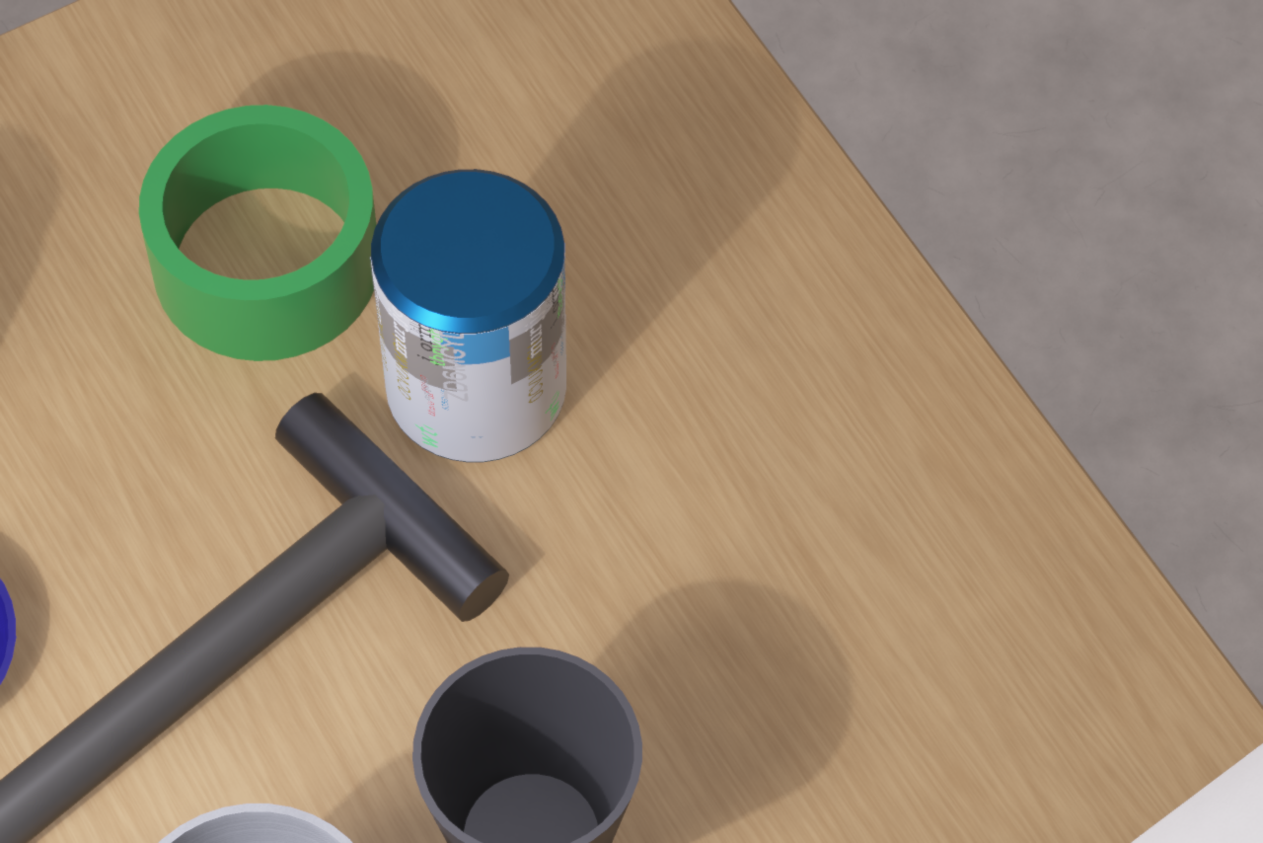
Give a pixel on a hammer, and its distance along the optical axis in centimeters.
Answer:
(261, 610), 118.7 centimeters

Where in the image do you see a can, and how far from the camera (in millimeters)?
(472,313), 1154 millimeters

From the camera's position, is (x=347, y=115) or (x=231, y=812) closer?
(x=231, y=812)

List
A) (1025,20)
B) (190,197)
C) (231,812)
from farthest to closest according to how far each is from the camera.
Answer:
1. (1025,20)
2. (190,197)
3. (231,812)

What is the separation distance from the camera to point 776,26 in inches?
90.19

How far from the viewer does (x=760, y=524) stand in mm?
1236

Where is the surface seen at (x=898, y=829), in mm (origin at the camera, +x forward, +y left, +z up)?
(1173, -102, -156)

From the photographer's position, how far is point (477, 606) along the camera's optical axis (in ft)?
3.957

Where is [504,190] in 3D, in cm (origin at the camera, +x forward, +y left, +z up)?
(118.1, 4.9, 8.9)

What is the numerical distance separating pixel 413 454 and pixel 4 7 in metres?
1.153

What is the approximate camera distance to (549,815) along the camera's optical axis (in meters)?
1.169

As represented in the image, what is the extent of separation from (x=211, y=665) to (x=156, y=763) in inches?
1.72

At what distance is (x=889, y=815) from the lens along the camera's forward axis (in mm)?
1175

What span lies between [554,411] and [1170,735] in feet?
0.907

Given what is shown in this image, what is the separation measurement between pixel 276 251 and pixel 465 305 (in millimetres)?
168

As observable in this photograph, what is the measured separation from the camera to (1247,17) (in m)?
2.300

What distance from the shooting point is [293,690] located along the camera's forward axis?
1198mm

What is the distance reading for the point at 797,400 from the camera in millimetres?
1264

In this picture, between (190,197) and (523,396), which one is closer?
(523,396)
